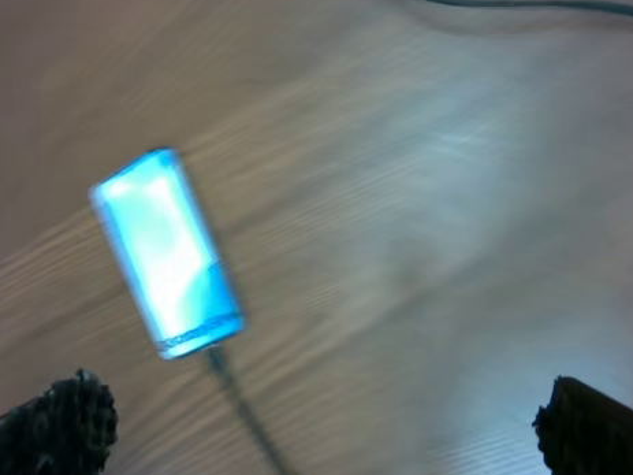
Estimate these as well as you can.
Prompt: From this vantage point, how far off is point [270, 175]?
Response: Around 0.333 m.

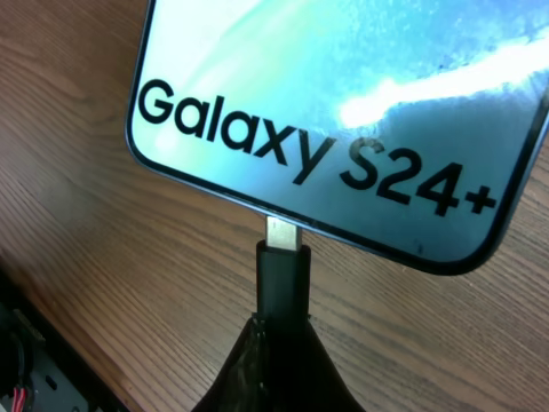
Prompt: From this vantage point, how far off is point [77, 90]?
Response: Around 0.375 m.

